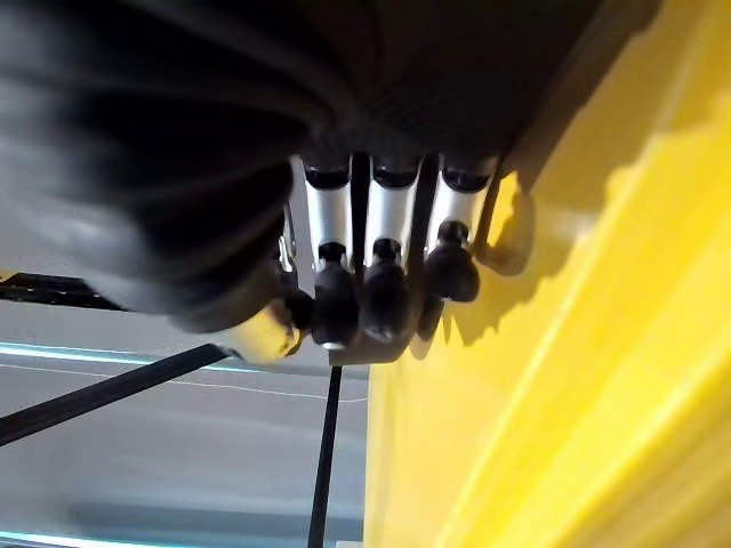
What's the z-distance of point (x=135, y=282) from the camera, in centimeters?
~7.3 cm.

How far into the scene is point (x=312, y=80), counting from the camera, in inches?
~2.5 in.

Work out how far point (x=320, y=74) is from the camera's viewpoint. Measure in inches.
~2.5 in.

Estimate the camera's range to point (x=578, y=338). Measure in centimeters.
~8.7 cm.

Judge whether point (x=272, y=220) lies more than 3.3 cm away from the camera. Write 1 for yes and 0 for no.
1

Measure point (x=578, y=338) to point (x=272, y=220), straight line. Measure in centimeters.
~7.7 cm.

